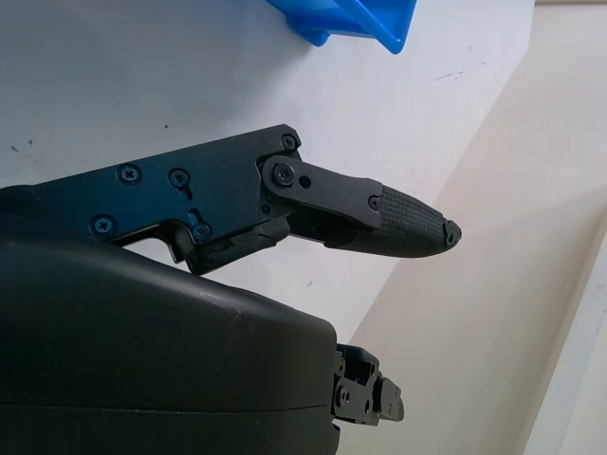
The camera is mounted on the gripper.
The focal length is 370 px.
I need to know which of the spot at (100, 72) and the spot at (292, 299) is farther from the camera. The spot at (292, 299).
Which is more close to camera, the spot at (267, 182) or the spot at (290, 262)? The spot at (267, 182).
Tell me how far into the scene the spot at (593, 103) sits, measured from the camera. Use centimeters. 85.8 cm.
What distance is the spot at (211, 227) from the camera at in centimeters? 7.9 cm.
